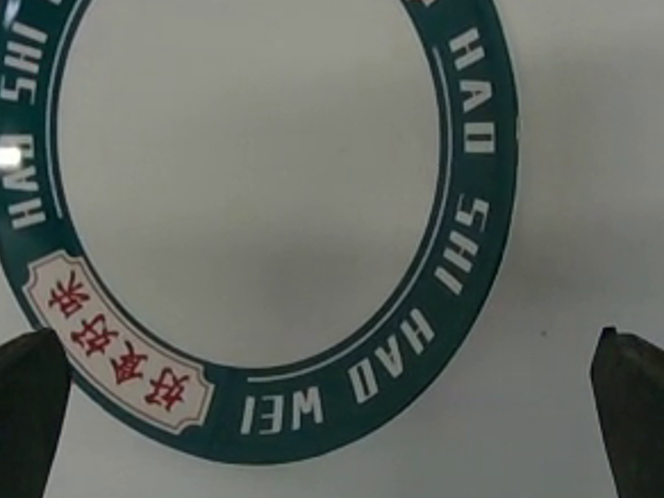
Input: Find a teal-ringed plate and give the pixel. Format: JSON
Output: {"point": [242, 135]}
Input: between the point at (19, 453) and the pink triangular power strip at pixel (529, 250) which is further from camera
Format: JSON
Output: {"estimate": null}
